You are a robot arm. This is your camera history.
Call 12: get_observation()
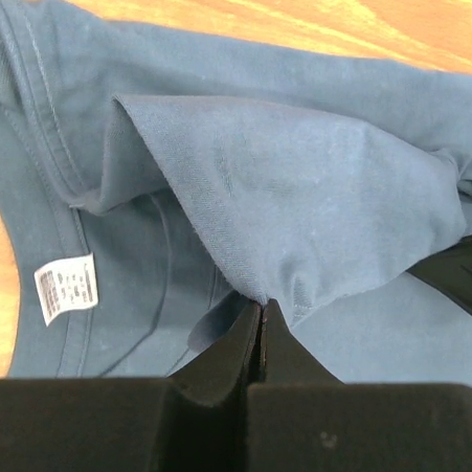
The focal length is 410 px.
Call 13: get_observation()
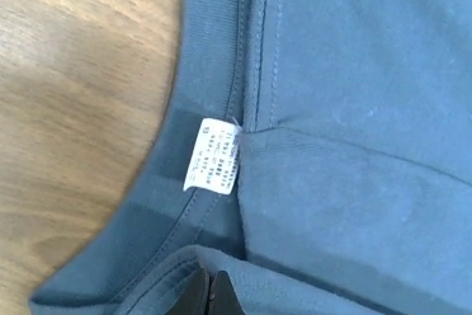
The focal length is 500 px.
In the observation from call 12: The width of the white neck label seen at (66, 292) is 1 in.
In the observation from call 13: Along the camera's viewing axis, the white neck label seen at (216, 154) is 7 in out.
